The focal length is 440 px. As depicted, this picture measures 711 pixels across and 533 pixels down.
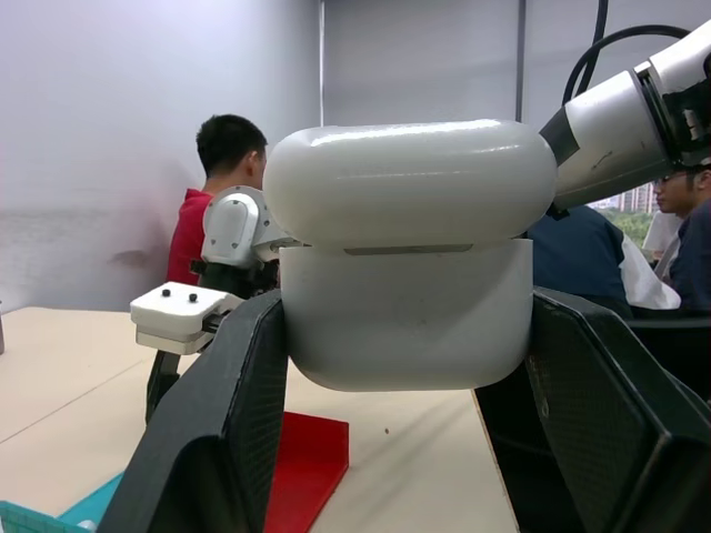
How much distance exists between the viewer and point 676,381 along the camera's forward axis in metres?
0.062

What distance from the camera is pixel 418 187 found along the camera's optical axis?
7.4 centimetres

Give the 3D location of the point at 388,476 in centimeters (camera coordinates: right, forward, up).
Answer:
(2.5, 32.0, -15.4)

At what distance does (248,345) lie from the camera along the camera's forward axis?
0.073m

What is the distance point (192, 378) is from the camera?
0.216ft

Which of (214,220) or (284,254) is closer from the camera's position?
(284,254)

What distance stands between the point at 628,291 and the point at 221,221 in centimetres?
93.5

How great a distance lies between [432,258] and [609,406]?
0.125ft

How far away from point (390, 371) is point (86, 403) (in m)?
0.457

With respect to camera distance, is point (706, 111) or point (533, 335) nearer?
point (533, 335)

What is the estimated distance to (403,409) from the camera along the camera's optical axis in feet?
1.388

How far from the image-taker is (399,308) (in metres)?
0.086

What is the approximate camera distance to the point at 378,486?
308 mm

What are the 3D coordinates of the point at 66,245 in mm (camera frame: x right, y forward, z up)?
(-610, 916, 47)

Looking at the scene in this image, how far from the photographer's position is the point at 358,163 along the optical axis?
0.245ft

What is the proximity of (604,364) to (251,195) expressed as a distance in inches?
13.42

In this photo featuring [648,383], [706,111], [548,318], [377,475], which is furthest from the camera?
[377,475]

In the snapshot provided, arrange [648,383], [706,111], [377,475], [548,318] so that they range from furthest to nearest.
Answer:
[377,475] → [706,111] → [548,318] → [648,383]

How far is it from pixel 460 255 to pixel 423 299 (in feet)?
0.036

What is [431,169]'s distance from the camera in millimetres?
74

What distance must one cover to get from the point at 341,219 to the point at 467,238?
2.3 cm

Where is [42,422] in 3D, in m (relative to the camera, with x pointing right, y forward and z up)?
(-0.284, 0.395, -0.141)

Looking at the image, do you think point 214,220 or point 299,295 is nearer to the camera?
point 299,295
